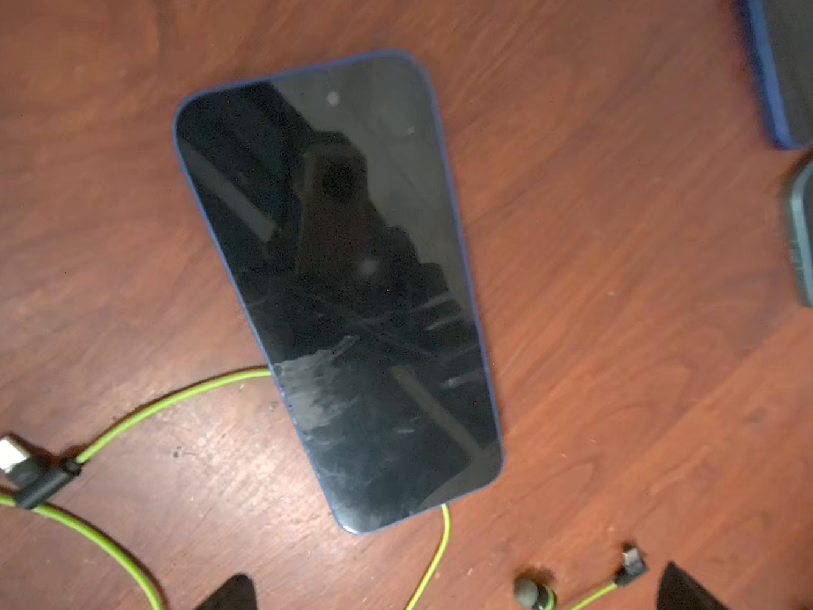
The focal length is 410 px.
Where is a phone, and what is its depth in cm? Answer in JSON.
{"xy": [312, 150], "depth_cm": 12.7}
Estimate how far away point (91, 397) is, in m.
0.131
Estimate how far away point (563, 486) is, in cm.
20.8
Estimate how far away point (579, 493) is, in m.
0.213
